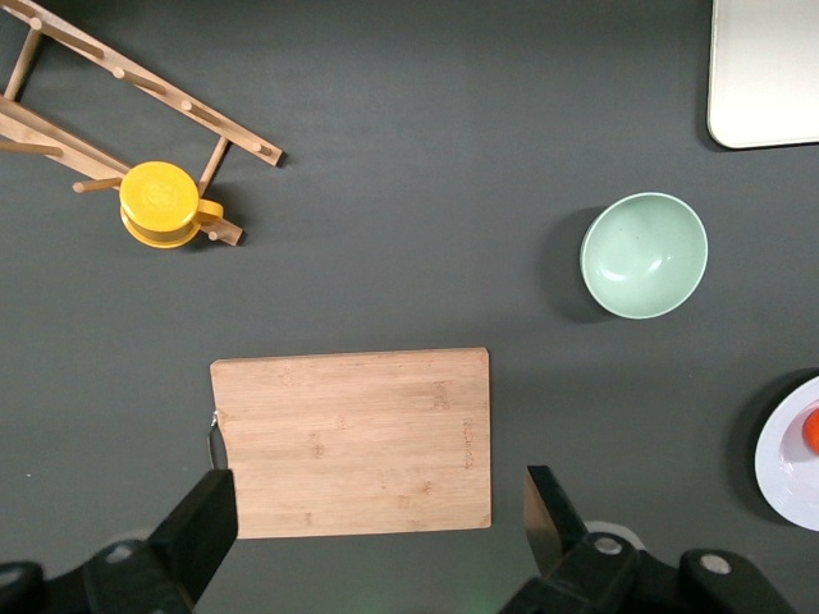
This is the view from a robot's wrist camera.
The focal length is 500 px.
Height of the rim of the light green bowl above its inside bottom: 0.039 m
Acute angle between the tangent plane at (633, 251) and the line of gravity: 84 deg
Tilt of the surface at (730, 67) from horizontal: 1 deg
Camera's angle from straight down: 11 deg
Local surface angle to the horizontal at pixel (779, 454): 21 deg
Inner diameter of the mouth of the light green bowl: 0.123 m
